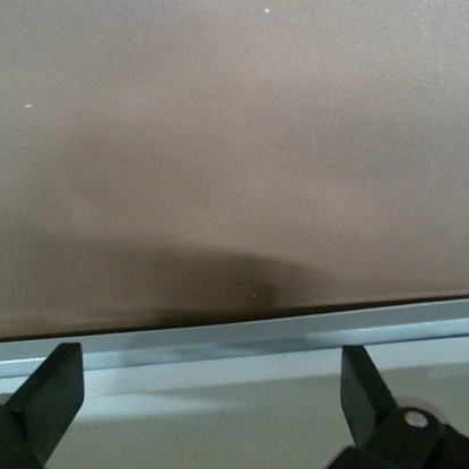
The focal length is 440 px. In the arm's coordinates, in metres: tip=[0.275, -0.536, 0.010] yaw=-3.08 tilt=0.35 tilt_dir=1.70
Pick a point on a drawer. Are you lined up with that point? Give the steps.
Drawer: at (248, 337)
Where the gripper would land: (212, 348)
Gap right in the image ≈ 0.014 m
Gap up in the image ≈ 0.004 m
Image right, in the arm's axes = (cos(yaw), sin(yaw)) = (cos(-3.08), sin(-3.08)) = (-0.998, -0.062)
Image up, in the arm's axes = (-sin(yaw), cos(yaw)) = (0.062, -0.998)
Move = gap right × image right + gap up × image up = 0.014 × (-0.998, -0.062) + 0.004 × (0.062, -0.998) = (-0.014, -0.005) m
New position = tip + move = (0.275, -0.536) + (-0.014, -0.005) = (0.261, -0.541) m
Length of the move = √((-0.014)² + (-0.005)²) = 0.015 m
Lined up (within 0.02 m)? 0.015 < 0.02, so yes
